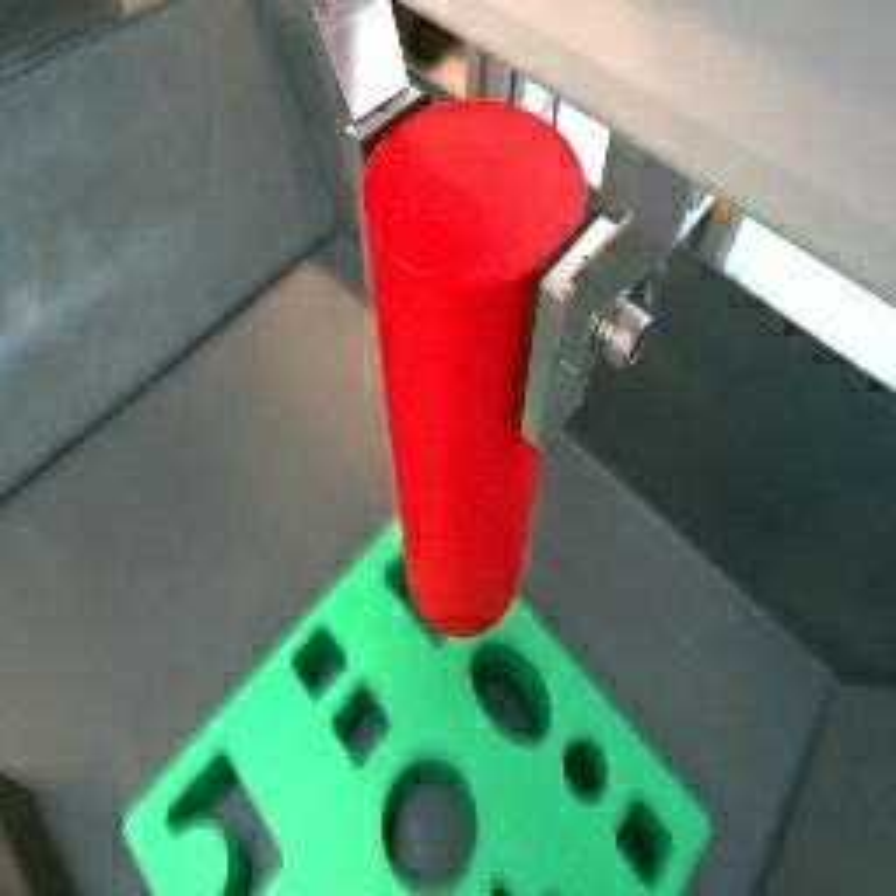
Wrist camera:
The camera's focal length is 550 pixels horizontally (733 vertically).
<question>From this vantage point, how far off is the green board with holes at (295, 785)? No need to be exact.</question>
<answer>301 mm</answer>
